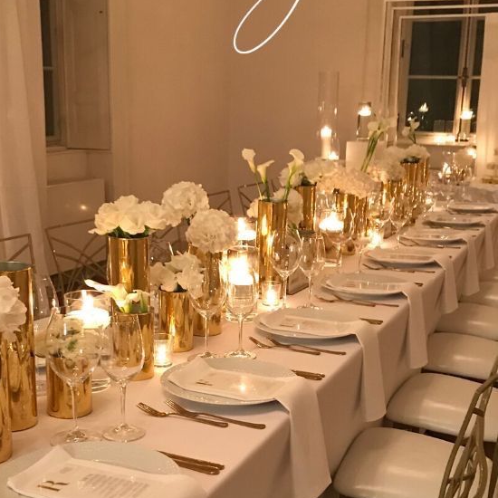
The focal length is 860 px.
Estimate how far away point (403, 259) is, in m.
3.111
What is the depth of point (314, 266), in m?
2.535
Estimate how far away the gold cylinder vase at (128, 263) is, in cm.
199.9
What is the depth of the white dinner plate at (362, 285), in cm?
270.3
